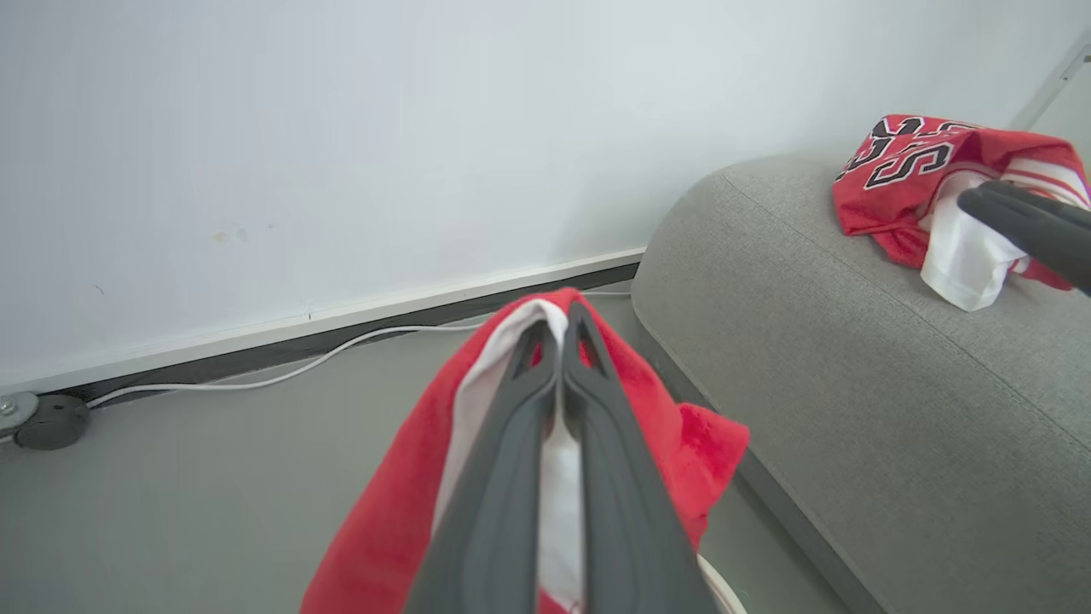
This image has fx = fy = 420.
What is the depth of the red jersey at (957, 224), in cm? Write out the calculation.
True size ~ 12.4 cm
Edges: (945, 300), (973, 124)
Apparent size = sqrt((973 - 945)**2 + (300 - 124)**2) = 178 px
Depth = focal length * true size / apparent size = 420 * 12.4 / 178 = 29.3 cm
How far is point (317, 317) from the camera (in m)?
0.484
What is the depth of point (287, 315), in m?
0.471
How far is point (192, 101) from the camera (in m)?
0.304
